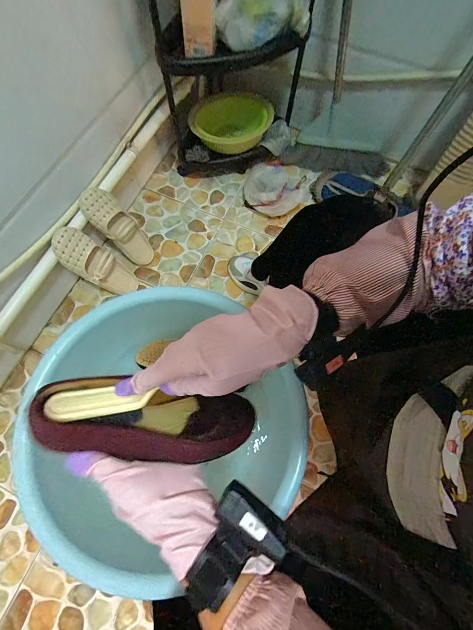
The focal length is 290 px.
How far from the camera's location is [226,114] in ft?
2.785

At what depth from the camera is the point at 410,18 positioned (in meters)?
0.482

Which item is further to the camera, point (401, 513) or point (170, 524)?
point (401, 513)

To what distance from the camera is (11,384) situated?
2.498 feet

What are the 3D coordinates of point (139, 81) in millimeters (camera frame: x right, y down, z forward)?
(-218, -524, 658)

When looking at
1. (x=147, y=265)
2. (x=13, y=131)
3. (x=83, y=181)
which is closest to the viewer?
(x=13, y=131)

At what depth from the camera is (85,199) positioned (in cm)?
68.7

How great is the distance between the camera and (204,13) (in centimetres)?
54.9

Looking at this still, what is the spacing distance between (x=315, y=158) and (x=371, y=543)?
0.919 m

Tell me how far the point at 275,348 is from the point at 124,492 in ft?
0.632

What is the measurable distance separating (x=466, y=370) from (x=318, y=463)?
47.1 cm

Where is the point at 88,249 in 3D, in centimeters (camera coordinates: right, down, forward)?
(-35.7, -15.7, 70.4)

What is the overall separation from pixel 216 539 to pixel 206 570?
0.022 metres

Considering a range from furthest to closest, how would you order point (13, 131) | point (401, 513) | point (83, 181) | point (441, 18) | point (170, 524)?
point (83, 181), point (13, 131), point (441, 18), point (401, 513), point (170, 524)

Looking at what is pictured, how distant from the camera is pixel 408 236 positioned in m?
0.299

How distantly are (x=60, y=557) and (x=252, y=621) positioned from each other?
304 mm

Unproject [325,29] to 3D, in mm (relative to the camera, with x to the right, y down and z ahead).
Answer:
(171, -549, 564)

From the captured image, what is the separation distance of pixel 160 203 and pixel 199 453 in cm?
81.4

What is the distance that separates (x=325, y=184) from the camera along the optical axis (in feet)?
2.806

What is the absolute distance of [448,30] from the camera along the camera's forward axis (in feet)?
1.900

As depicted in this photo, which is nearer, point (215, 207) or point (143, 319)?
point (143, 319)

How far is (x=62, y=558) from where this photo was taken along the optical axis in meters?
0.383

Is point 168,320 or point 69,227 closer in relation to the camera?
point 168,320
